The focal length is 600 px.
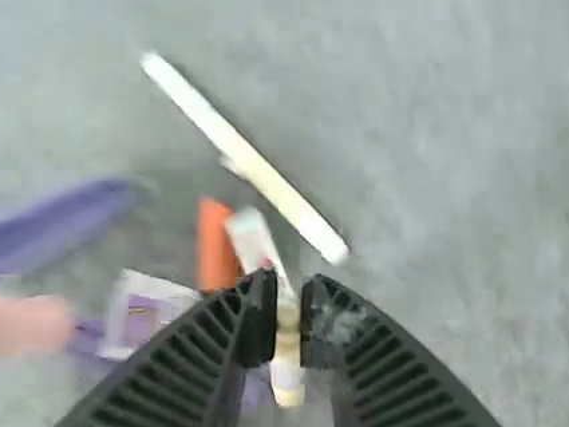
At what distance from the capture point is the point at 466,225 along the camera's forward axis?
0.832 ft

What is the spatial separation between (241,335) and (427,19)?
0.700ft

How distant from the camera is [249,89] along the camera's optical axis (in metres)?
0.305

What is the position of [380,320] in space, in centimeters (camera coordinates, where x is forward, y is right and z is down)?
(11.4, 1.8, 2.0)

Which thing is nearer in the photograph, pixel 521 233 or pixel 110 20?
pixel 521 233

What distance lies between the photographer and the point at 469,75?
266mm

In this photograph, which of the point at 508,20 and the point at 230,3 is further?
the point at 230,3

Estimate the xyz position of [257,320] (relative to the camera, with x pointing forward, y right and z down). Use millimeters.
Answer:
(120, -5, 21)

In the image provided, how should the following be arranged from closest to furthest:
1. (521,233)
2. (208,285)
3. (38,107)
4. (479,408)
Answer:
(479,408), (521,233), (208,285), (38,107)

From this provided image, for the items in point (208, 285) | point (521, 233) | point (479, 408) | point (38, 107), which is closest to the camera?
point (479, 408)

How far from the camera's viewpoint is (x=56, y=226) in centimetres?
32.6

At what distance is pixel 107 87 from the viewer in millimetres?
336

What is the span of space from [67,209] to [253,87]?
11.7cm

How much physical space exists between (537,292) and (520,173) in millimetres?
50

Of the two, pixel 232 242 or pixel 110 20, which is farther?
pixel 110 20

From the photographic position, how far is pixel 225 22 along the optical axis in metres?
0.318

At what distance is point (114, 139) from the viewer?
328mm

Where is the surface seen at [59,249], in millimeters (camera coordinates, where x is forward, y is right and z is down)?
(325, -116, 18)

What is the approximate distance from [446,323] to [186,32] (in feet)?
0.659

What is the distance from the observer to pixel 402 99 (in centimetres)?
27.5

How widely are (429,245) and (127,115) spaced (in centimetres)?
17.5

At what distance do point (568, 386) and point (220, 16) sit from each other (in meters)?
0.241

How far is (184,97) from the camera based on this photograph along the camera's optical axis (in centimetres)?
31.6
